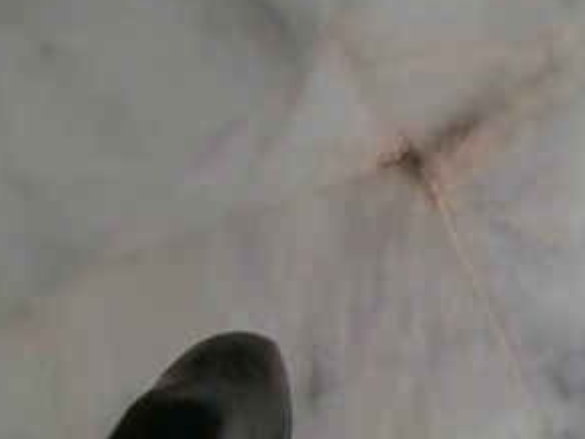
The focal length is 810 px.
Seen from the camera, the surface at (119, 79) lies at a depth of 83 centimetres.
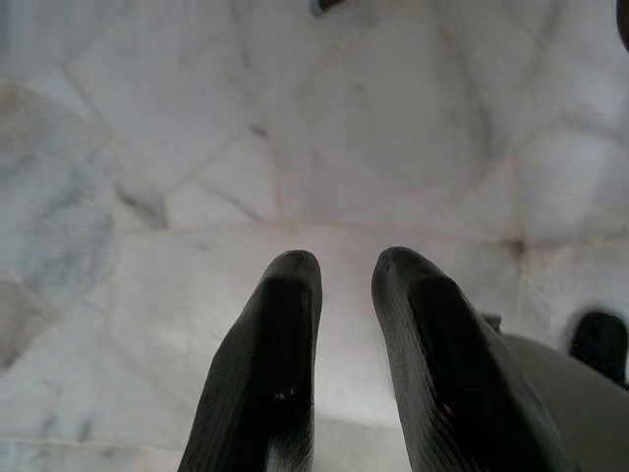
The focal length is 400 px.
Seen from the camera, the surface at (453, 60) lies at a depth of 65 centimetres.
